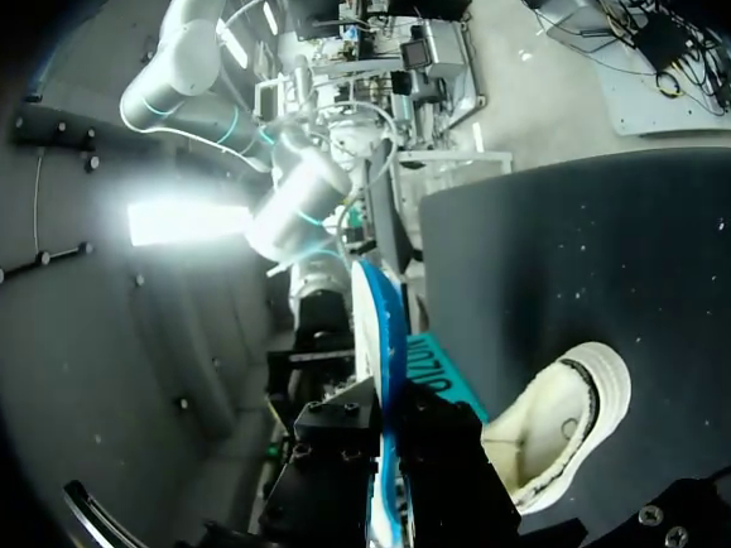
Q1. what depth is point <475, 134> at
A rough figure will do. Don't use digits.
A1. One thousand five hundred sixty-five millimetres

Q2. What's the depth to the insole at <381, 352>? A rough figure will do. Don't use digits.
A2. Ninety-three millimetres

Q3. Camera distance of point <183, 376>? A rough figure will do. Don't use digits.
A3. Two thousand four hundred thirteen millimetres

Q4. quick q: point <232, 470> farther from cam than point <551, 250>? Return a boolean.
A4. True

